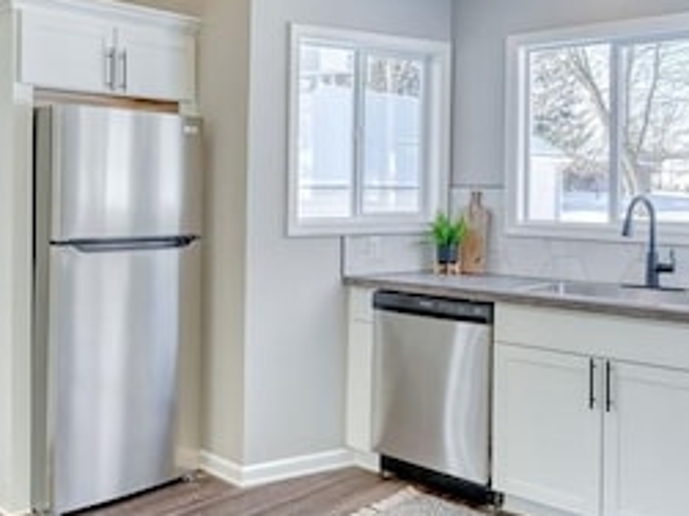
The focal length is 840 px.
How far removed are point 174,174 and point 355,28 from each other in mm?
1138

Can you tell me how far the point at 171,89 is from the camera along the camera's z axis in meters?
3.75

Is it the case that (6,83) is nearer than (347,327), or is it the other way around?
(6,83)

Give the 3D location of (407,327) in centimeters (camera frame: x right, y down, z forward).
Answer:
(26, 30, 376)

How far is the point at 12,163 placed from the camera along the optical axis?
125 inches

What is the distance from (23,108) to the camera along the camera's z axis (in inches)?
126

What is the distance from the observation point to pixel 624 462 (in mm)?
3195

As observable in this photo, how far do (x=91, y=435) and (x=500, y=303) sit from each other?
1.74 m

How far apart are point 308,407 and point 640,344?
1.52m

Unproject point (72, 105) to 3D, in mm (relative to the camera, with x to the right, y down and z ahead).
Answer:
(-1105, -617, 3252)

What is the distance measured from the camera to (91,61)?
341 centimetres

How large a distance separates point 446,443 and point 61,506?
1.59 meters

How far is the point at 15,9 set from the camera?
3.13m

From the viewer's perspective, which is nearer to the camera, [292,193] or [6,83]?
[6,83]

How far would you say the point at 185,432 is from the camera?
12.9ft

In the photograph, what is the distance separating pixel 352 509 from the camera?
11.7ft

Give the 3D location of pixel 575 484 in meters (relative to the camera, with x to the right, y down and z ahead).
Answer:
(0.85, 0.84, 3.33)

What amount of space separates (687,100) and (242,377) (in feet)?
7.50

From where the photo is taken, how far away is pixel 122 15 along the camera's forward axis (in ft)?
11.4

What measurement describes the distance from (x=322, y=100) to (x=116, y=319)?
4.59 feet

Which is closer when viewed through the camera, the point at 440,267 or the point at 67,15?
the point at 67,15
